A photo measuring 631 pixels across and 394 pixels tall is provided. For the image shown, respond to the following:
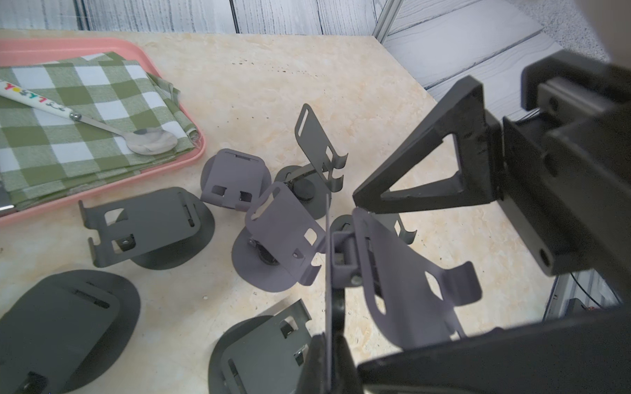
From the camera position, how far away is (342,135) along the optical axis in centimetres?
42.0

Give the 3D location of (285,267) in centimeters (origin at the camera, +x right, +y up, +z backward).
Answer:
(-2.6, -6.0, -20.8)

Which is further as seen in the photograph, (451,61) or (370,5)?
(370,5)

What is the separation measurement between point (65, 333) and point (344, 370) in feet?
0.698

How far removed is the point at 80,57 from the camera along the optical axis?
29.9 centimetres

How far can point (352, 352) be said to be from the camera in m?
0.237

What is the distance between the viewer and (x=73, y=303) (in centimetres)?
17.5

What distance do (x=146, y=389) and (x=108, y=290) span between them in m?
0.081

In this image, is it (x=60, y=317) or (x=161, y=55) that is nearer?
(x=60, y=317)

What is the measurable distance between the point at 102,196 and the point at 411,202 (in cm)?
28.1

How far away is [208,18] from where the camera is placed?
44.9 centimetres

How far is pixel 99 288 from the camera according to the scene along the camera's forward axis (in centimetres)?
18.5

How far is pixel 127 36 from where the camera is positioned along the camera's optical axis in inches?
14.38

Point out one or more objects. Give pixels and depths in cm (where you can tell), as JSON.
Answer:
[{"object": "spoon", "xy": [153, 140], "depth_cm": 26.6}, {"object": "purple phone stand", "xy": [405, 277]}]

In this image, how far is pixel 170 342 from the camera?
0.194 m

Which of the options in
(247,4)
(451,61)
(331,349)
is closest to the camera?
(331,349)

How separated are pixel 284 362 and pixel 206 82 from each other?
37.3 centimetres

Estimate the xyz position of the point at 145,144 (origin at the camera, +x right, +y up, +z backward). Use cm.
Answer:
(-18.3, 5.3, -26.1)
